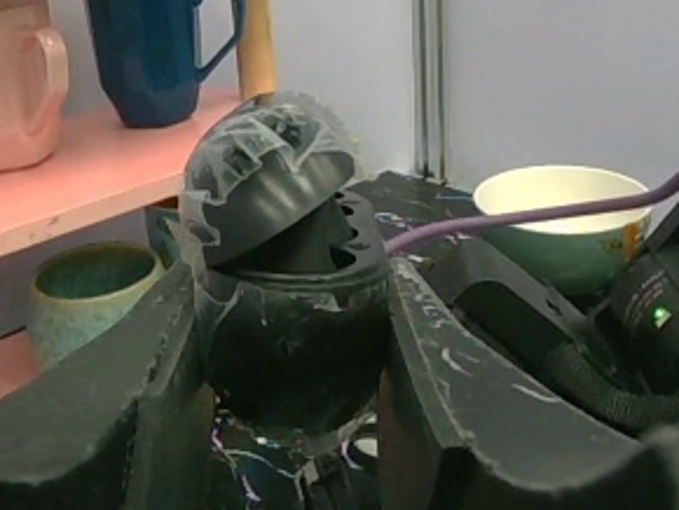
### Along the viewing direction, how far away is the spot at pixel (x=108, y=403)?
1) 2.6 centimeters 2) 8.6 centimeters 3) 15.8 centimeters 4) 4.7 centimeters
2)

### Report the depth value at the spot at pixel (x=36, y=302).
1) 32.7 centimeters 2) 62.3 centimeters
2)

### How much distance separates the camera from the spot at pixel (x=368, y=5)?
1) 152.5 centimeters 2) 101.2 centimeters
2)

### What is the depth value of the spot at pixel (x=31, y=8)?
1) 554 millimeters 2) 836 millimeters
1)

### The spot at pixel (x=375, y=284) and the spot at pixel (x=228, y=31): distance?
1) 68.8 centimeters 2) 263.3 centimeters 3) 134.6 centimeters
1)

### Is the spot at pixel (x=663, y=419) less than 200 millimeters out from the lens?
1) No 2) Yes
1)

